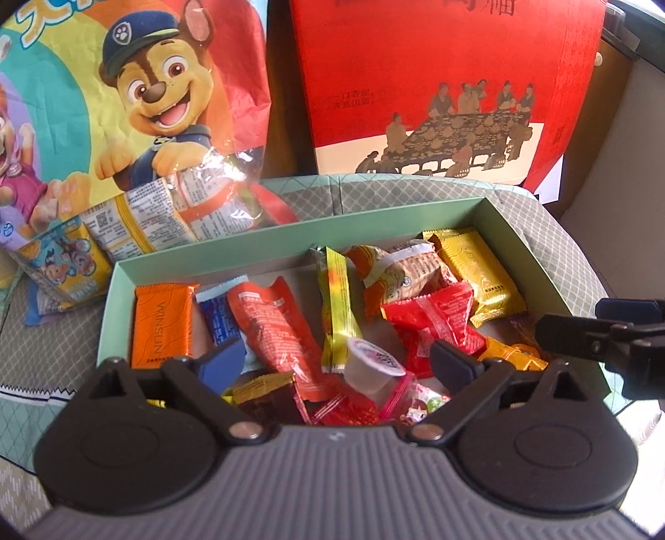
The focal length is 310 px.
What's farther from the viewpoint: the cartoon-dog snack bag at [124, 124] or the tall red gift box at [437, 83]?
the tall red gift box
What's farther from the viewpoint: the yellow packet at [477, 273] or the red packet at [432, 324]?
the yellow packet
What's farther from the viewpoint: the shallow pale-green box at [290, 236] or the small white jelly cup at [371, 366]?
the shallow pale-green box
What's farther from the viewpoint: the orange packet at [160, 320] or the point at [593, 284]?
the point at [593, 284]
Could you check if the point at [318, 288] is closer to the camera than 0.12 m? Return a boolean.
false
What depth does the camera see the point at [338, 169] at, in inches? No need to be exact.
about 14 in
